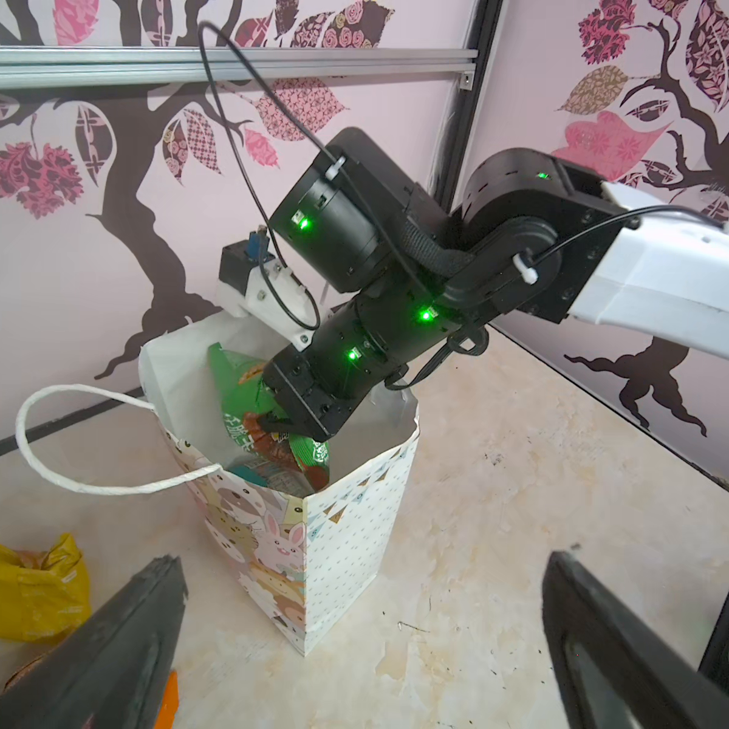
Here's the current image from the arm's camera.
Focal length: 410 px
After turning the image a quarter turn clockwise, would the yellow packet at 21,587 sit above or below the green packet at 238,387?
Above.
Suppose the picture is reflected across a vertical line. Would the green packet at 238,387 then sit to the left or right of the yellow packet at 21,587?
Left.
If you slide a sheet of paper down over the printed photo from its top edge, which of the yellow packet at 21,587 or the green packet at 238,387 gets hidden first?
The green packet.
